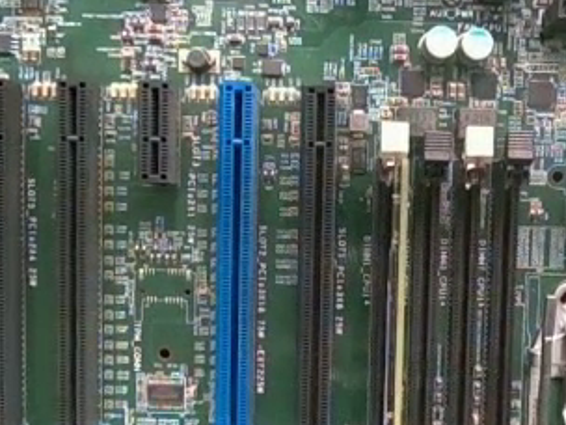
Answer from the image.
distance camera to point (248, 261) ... 19 centimetres
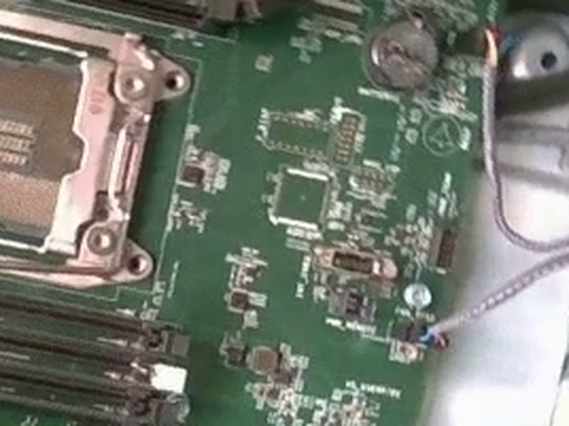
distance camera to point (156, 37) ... 25 centimetres
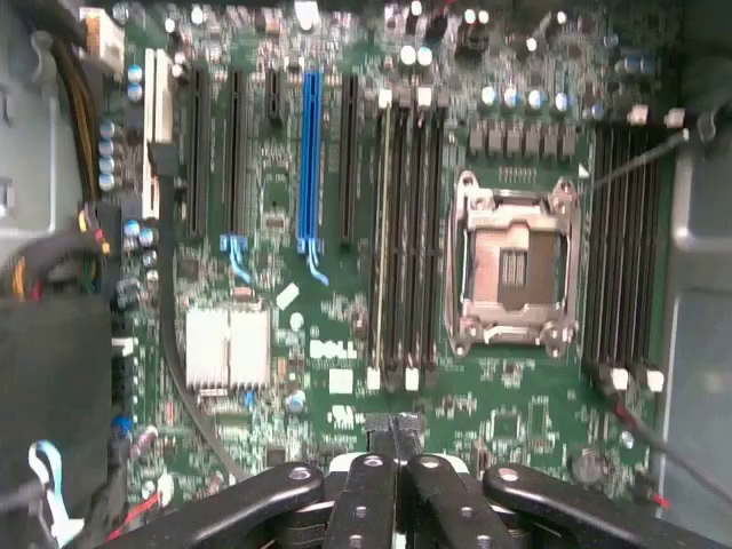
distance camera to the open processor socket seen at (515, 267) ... 25 centimetres
